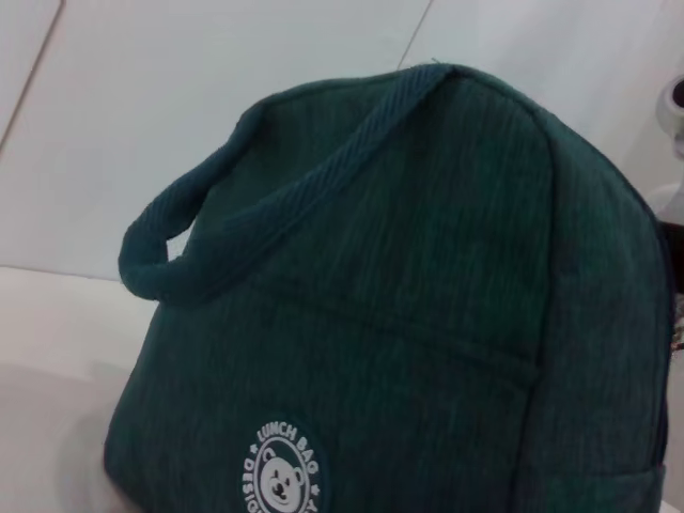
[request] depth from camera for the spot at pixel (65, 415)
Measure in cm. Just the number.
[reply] 34.5
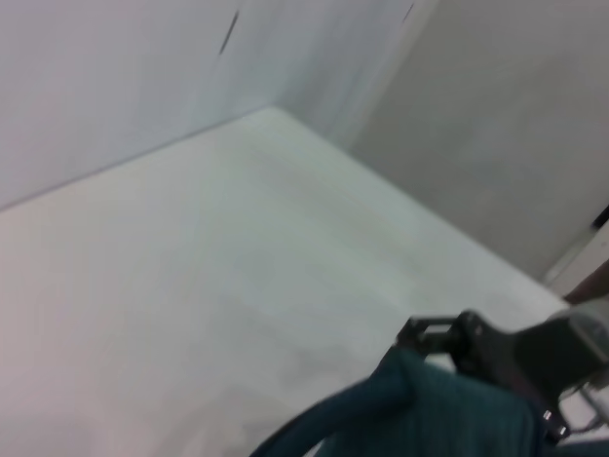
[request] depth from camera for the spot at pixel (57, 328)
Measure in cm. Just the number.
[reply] 39.4
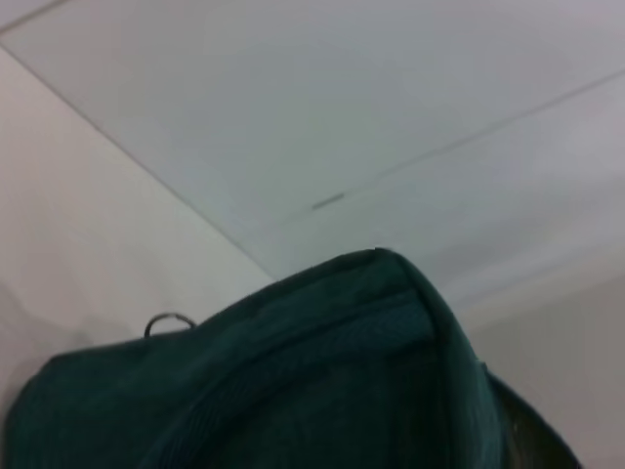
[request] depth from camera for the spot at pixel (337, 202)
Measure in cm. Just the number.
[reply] 69.2
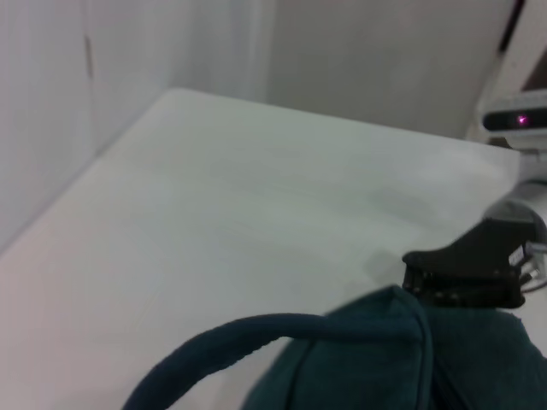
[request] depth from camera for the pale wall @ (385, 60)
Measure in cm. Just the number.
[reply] 159.1
